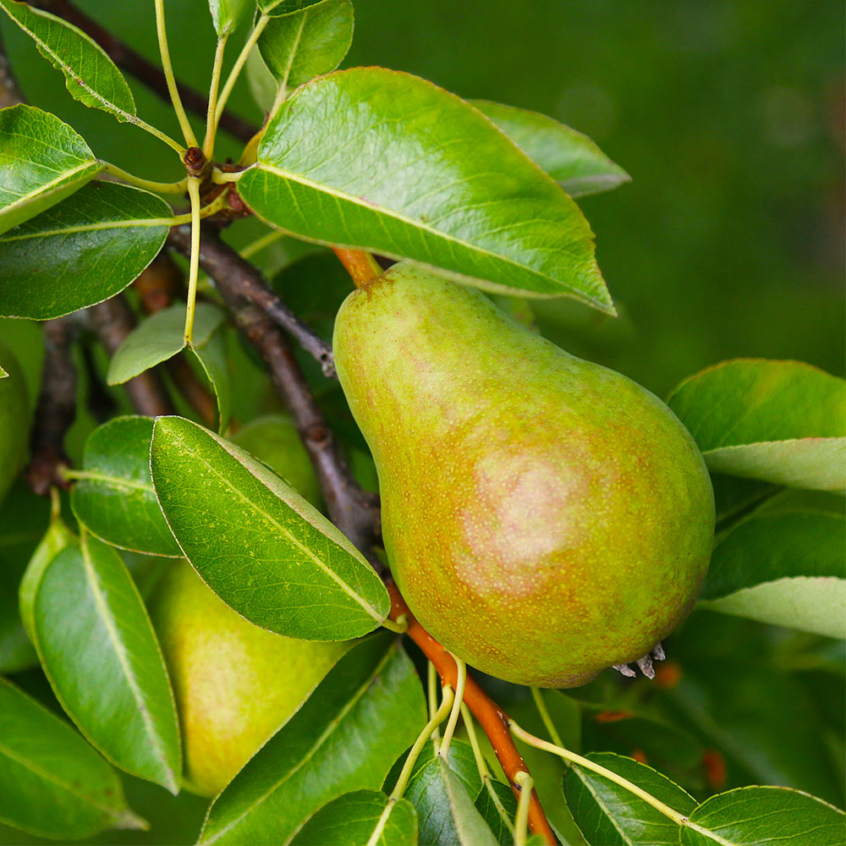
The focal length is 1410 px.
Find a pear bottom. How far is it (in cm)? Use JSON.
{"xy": [227, 677], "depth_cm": 33.1}
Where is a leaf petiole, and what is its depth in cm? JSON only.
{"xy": [600, 771], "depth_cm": 29.7}
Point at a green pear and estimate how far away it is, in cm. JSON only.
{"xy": [520, 484], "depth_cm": 27.4}
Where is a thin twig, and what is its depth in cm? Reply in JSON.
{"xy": [293, 391], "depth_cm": 35.0}
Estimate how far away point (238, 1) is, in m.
0.292
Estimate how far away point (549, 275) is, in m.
0.263
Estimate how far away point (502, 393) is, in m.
0.285
